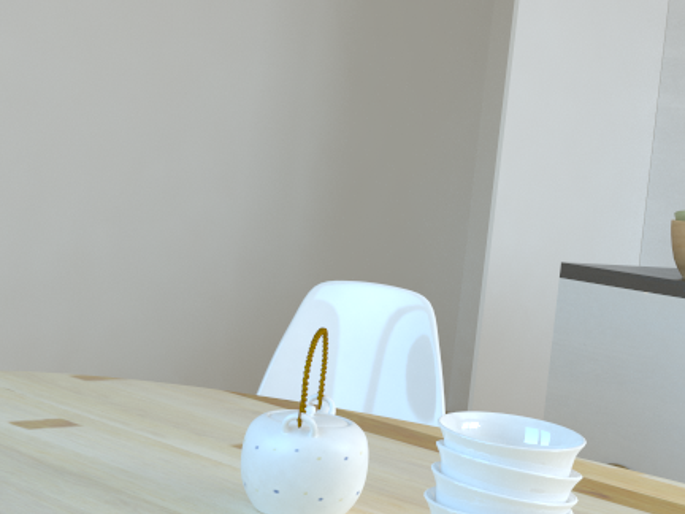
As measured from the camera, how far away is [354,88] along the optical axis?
20.2 feet

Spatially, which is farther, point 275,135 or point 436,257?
point 436,257

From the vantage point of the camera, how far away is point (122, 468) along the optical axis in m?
1.77

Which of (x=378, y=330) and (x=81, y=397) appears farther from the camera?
(x=378, y=330)

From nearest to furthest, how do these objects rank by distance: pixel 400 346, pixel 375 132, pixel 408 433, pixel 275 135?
pixel 408 433, pixel 400 346, pixel 275 135, pixel 375 132

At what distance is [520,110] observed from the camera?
4.82 m

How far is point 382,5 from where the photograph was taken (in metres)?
6.22

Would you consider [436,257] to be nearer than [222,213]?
No

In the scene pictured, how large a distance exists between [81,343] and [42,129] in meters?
0.82

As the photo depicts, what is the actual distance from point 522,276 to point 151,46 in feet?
5.46

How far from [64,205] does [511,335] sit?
1683mm

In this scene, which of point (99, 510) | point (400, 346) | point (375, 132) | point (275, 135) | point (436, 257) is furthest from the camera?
point (436, 257)

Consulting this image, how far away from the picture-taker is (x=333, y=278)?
20.4 feet

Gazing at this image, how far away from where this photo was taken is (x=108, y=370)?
17.7 feet

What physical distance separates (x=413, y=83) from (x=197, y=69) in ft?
4.22

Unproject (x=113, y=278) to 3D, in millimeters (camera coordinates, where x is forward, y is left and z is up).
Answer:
(5361, 862, -77)

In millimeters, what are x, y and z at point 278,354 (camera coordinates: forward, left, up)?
(2848, 128, -194)

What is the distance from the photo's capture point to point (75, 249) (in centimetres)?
522

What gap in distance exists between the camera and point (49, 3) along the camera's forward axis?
499 cm

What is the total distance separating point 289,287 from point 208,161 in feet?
2.39

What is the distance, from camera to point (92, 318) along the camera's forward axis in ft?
17.4

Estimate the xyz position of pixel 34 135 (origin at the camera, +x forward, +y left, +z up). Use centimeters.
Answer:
(502, 109, 43)

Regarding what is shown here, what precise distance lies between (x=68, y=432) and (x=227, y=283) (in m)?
3.83
